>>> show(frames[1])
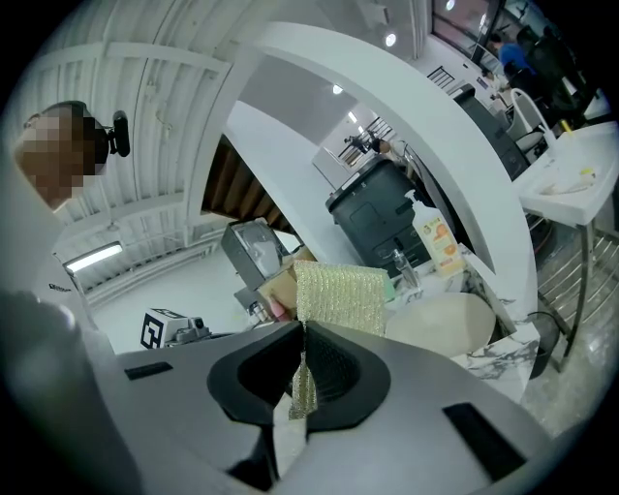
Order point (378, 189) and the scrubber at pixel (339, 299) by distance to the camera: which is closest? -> scrubber at pixel (339, 299)
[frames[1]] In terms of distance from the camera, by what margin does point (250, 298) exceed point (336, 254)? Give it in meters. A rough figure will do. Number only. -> 1.6
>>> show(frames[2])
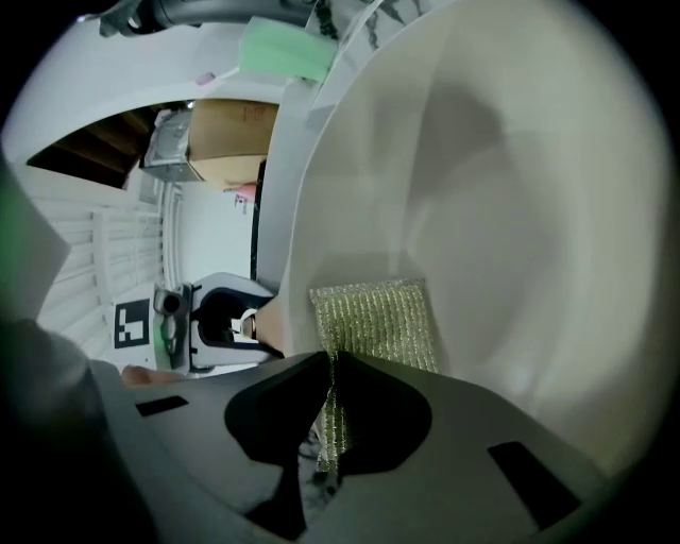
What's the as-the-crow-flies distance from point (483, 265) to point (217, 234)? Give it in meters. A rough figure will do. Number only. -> 3.2
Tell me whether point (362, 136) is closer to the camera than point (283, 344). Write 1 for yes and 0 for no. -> 1
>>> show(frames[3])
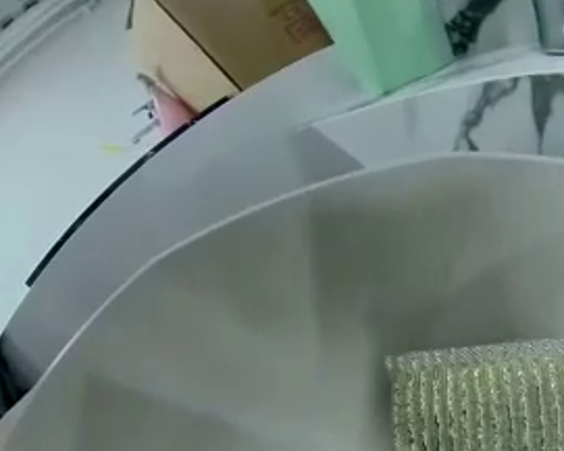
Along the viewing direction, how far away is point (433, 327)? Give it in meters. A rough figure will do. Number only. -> 0.1
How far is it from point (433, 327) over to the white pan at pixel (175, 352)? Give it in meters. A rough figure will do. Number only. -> 0.1
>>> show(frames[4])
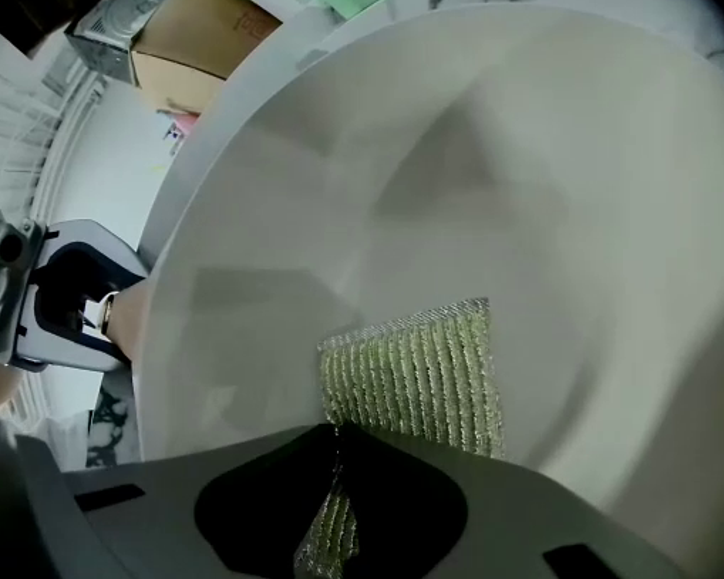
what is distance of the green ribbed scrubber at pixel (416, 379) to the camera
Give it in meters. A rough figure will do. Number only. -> 0.1
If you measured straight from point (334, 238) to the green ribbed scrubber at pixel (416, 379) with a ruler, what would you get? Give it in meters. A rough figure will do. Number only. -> 0.1
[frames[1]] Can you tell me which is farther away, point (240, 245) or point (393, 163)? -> point (240, 245)
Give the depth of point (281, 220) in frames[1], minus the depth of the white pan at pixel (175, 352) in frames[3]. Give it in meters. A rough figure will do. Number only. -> 2.8
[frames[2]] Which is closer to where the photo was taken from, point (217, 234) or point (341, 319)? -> point (341, 319)
